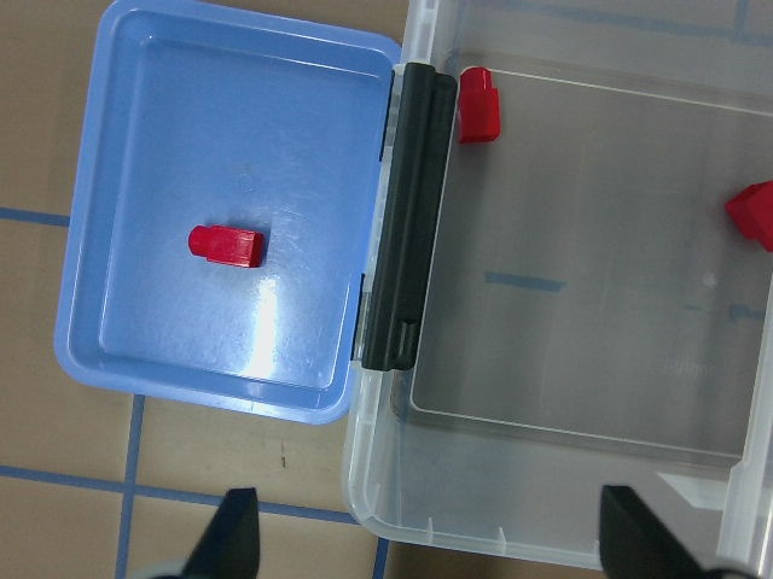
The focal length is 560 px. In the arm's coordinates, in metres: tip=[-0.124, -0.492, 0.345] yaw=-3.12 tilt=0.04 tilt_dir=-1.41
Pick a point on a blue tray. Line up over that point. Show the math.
Blue tray: at (232, 117)
Spot straight below the gripper: (411, 366)
Error right in the picture ≈ -0.151 m
Error up in the picture ≈ 0.190 m
Picture right, in the arm's axes = (cos(yaw), sin(yaw)) = (cos(-3.12), sin(-3.12)) = (-1.000, -0.022)
Picture up, in the arm's axes = (-sin(yaw), cos(yaw)) = (0.022, -1.000)
Move = error right × picture right + error up × picture up = -0.151 × (-1.000, -0.022) + 0.190 × (0.022, -1.000) = (0.155, -0.187) m
Goal = tip + move = (-0.124, -0.492) + (0.155, -0.187) = (0.031, -0.679) m
Distance to move = √(0.155² + (-0.187)²) = 0.243 m
Already lined up (within 0.02 m)? 0.243 ≥ 0.02, so no
